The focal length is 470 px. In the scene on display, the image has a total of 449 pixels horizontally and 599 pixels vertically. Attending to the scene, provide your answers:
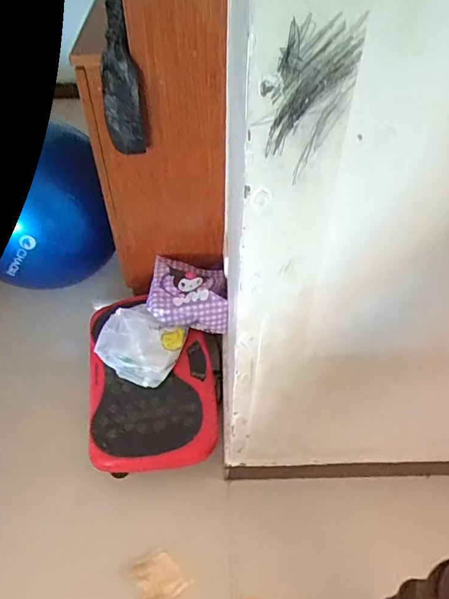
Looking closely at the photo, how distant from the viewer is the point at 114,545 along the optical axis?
3.724 feet

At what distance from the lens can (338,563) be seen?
3.749 feet

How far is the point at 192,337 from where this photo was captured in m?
1.384

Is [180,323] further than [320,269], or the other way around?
[180,323]

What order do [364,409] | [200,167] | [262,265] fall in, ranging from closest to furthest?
[262,265] → [364,409] → [200,167]

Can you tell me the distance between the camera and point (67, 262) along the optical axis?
5.035ft

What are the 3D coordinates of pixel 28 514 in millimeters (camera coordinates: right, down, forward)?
(-555, 608, 1321)

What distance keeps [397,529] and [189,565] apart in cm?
53.3

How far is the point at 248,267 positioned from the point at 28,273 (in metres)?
1.088

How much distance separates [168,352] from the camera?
1296 mm

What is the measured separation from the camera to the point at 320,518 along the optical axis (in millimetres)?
1206

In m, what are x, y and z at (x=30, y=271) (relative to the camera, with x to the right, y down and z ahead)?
(-0.628, -0.091, 1.506)

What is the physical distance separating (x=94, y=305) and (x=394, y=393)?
105.0 centimetres

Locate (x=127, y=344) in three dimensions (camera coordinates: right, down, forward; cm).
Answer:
(-27.3, 12.6, 130.6)

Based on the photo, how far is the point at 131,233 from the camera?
1389 millimetres

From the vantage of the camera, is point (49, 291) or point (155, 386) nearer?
point (155, 386)

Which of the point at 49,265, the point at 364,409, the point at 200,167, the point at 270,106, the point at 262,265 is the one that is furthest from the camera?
the point at 49,265

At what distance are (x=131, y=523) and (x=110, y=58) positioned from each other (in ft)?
3.554

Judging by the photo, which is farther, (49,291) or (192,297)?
(49,291)

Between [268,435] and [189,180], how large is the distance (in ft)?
2.345

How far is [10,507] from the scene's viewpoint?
1.407m

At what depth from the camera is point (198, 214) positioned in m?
1.401

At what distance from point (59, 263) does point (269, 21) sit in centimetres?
126.2
